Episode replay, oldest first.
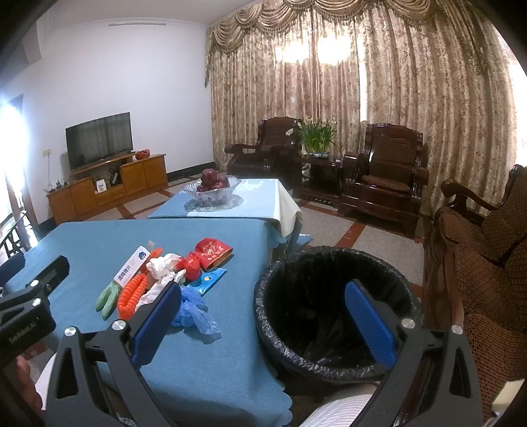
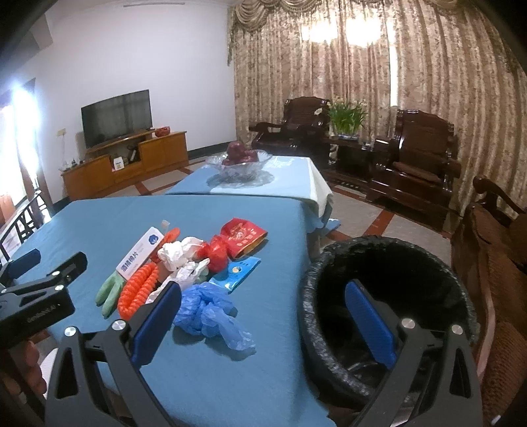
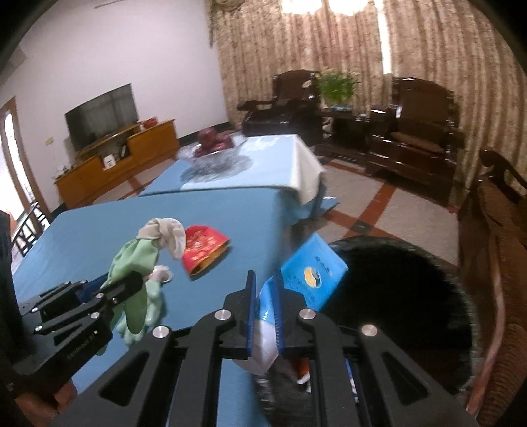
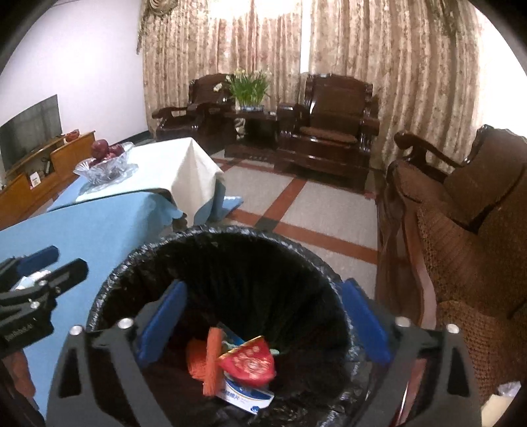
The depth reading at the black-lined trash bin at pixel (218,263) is 317 mm.
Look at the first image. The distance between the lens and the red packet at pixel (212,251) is 510 mm.
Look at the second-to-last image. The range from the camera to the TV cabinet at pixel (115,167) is 2256 mm.
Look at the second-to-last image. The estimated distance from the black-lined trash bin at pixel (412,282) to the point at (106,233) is 780 mm.
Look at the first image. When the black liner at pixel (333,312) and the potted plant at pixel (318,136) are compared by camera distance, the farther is the potted plant.
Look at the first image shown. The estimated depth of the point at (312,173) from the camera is 2533 mm.
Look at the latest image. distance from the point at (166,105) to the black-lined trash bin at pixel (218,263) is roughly 3635 mm
